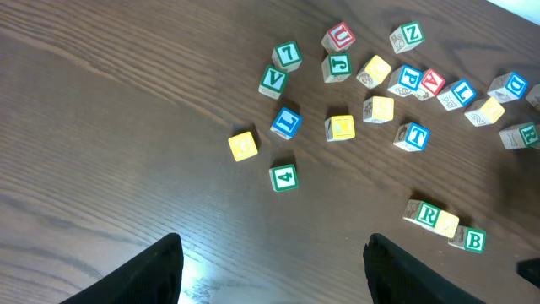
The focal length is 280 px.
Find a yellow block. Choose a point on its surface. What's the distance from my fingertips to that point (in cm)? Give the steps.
Where the fingertips would meet: pixel (269, 249), depth ≈ 9.5 cm
Yellow block: pixel (377, 68), depth ≈ 37.5 cm
Forward = object depth − fingertip depth = 37.5 − 9.5 = 28.0 cm
Right of the fingertips ≈ 14.6 cm
Down from the fingertips ≈ -14.8 cm
Straight-line distance = √(forward² + right² + down²) = √(28.0² + 14.6² + (-14.8)²) = 34.9 cm
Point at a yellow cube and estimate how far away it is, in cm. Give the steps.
Position in the image: (242, 144)
Edges: (238, 134), (247, 157)
Size in pixels = √((247 − 238)² + (157 − 134)²) = 25 px
True size ≈ 3.1 cm
Distance = focal length × true size ÷ size in pixels = 280 × 3.1 ÷ 25 = 34.7 cm
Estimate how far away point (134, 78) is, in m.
0.366
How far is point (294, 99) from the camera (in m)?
0.390
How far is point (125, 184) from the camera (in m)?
0.355
